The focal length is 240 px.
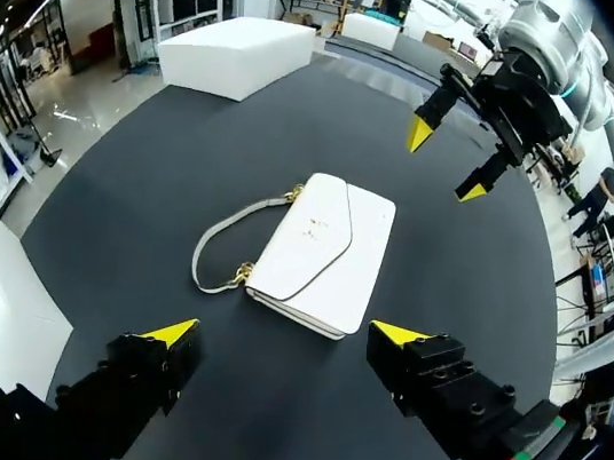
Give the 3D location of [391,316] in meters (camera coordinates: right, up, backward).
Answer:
(0.122, -0.121, -0.317)

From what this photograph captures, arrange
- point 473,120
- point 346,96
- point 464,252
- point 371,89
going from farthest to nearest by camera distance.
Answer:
1. point 473,120
2. point 371,89
3. point 346,96
4. point 464,252

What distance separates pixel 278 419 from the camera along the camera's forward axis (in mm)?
224

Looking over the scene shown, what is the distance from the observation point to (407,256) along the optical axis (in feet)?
1.224

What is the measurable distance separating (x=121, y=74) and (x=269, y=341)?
4124mm

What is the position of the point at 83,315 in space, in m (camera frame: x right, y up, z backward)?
(-0.328, -0.123, -0.225)

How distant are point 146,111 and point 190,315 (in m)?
0.542

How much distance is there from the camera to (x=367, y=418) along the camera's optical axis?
238 millimetres

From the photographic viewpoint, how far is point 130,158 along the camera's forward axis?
386 millimetres

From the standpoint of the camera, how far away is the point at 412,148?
0.764 feet

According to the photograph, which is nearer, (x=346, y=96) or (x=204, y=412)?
(x=204, y=412)

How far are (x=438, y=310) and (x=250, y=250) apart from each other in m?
0.308

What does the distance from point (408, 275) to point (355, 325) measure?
15.9 centimetres

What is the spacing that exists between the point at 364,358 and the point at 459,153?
0.637m

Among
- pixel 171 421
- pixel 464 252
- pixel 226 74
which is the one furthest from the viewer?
pixel 226 74

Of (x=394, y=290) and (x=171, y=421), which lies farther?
(x=394, y=290)

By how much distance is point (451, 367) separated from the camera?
63 millimetres

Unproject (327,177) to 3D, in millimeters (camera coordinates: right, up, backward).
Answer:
(30, 77, -353)

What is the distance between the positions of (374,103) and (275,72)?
29.7cm

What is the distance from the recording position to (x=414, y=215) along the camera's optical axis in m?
0.422

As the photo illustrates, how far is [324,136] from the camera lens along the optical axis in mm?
495

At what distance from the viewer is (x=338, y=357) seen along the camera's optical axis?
0.910ft

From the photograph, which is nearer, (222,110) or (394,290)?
(394,290)
